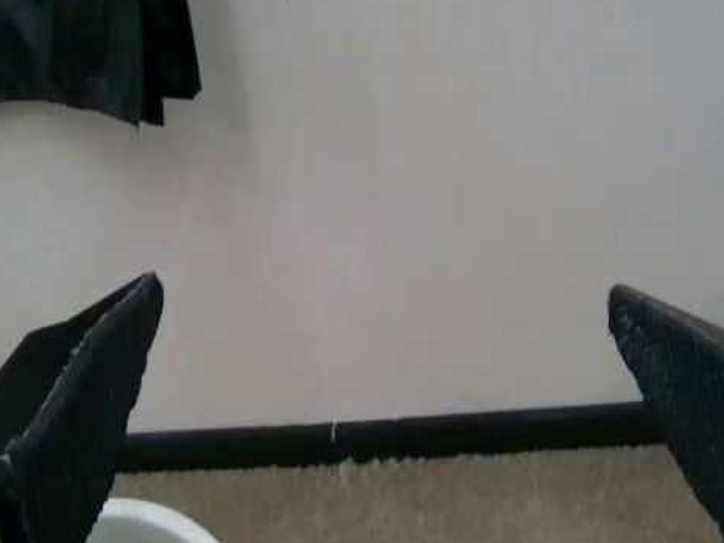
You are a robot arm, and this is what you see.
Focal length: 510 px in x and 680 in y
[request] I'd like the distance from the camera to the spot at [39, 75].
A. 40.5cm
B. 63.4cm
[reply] A
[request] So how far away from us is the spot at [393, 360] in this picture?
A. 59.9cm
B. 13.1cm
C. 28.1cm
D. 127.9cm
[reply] A
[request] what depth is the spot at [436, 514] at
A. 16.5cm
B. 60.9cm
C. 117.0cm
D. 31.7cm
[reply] B
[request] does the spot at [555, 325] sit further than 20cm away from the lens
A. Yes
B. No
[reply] A
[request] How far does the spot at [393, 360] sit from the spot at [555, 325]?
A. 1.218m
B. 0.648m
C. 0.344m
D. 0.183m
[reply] D
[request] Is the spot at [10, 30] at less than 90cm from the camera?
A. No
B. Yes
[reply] B
